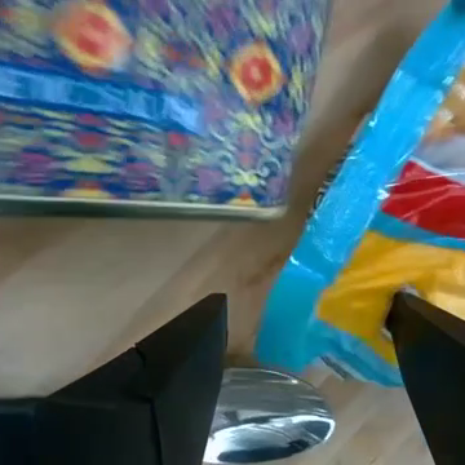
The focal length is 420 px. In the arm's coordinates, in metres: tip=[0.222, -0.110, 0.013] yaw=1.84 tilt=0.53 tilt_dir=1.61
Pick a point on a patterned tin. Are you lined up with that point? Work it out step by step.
Patterned tin: pixel (94, 107)
Going straight down, the gripper lands at: (262, 262)
Error right in the image ≈ -0.045 m
Error up in the image ≈ 0.058 m
Image right, in the arm's axes = (cos(yaw), sin(yaw)) = (cos(1.84), sin(1.84)) = (-0.266, 0.964)
Image up, in the arm's axes = (-sin(yaw), cos(yaw)) = (-0.964, -0.266)
Move = error right × image right + error up × image up = -0.045 × (-0.266, 0.964) + 0.058 × (-0.964, -0.266) = (-0.044, -0.059) m
New position = tip + move = (0.222, -0.110) + (-0.044, -0.059) = (0.178, -0.169) m
Distance to move = √((-0.044)² + (-0.059)²) = 0.074 m
Lined up (within 0.02 m)? 0.074 ≥ 0.02, so no
